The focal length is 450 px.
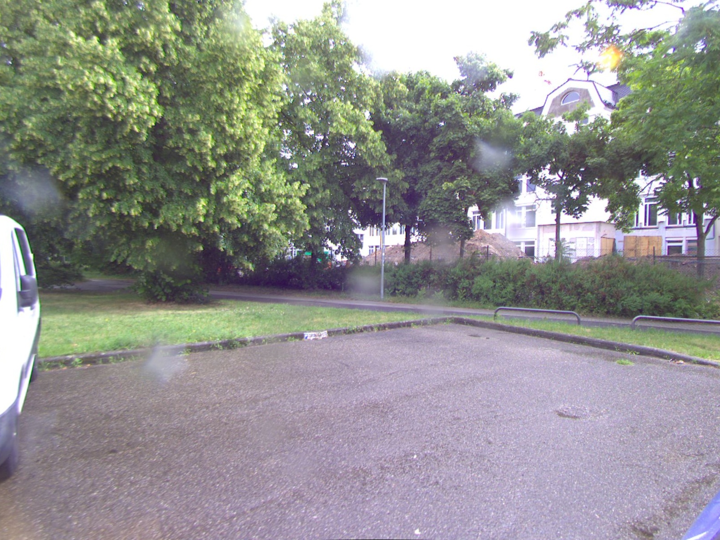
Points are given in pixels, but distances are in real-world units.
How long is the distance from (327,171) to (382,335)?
11.9 metres

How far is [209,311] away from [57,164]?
5.08 m

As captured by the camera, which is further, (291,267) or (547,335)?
(291,267)

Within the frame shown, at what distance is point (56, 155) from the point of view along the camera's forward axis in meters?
11.7

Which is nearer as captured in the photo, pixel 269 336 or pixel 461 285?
pixel 269 336

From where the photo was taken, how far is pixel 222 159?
1213 cm

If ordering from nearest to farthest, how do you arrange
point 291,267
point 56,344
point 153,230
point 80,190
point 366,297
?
point 56,344 → point 80,190 → point 153,230 → point 366,297 → point 291,267

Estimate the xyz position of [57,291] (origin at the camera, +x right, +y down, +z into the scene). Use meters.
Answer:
(-12.41, 0.85, 18.93)

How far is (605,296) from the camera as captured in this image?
1421 centimetres

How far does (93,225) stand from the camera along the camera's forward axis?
38.3 ft

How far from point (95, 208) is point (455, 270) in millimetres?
11503

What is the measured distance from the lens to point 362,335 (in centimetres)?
899

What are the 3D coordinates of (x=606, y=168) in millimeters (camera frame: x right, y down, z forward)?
(8150, -3203, 14380)

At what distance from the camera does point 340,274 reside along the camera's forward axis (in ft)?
68.4

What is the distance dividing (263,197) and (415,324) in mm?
6479

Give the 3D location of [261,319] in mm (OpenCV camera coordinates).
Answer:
(-2262, 1091, 10395)

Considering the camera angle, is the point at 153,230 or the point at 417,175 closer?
the point at 153,230

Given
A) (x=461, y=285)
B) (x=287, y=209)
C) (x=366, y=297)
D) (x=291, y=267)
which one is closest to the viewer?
(x=287, y=209)

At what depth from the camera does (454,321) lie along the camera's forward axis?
10.8 metres

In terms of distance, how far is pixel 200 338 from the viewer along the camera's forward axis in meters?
7.72

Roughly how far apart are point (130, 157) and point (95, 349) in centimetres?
627

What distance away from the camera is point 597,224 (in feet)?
141

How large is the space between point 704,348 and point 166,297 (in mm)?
13599
